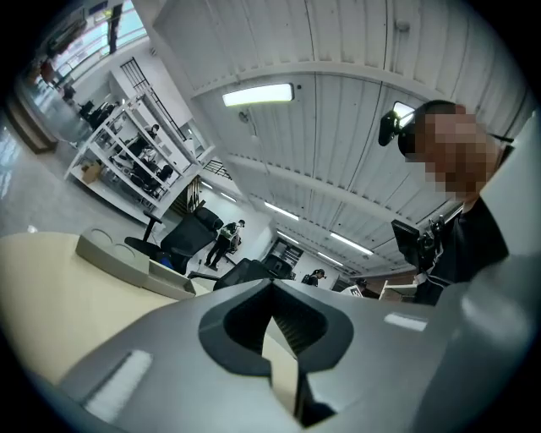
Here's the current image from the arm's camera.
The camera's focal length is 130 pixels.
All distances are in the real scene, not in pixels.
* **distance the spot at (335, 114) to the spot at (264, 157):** 1.9 metres
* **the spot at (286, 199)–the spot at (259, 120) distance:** 2.4 metres
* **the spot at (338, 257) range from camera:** 5.0 metres
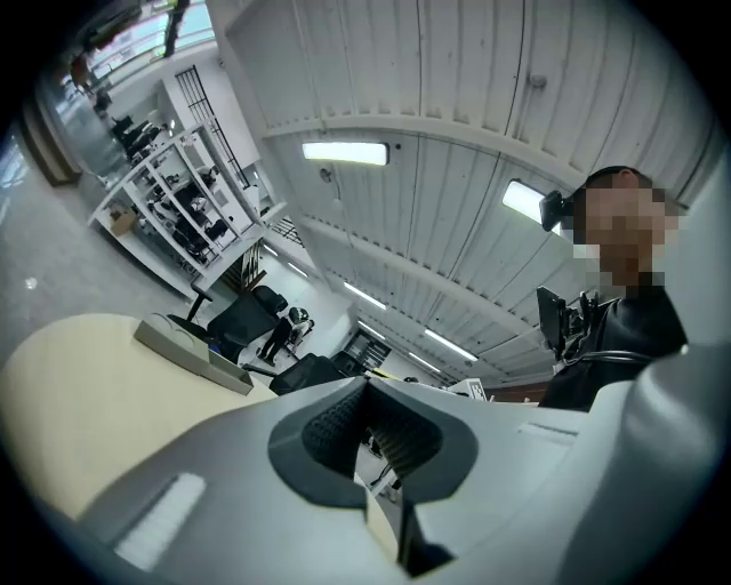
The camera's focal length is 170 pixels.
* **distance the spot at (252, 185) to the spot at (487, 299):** 10.1 metres
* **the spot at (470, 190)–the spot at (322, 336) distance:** 4.9 metres
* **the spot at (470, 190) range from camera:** 1.4 metres
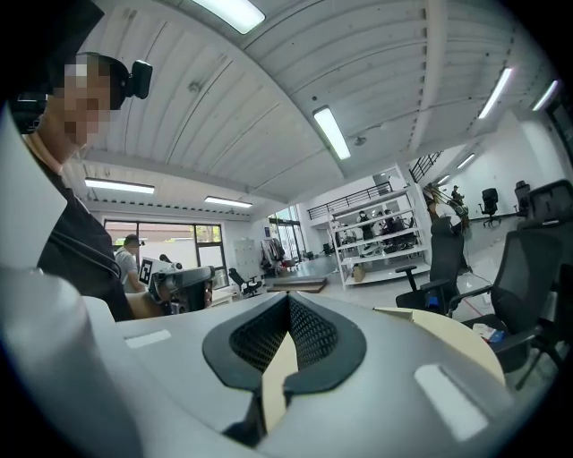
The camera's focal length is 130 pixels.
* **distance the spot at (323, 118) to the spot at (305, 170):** 1.7 metres
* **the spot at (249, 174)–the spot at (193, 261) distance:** 3.1 metres
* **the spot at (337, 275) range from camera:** 3.8 metres
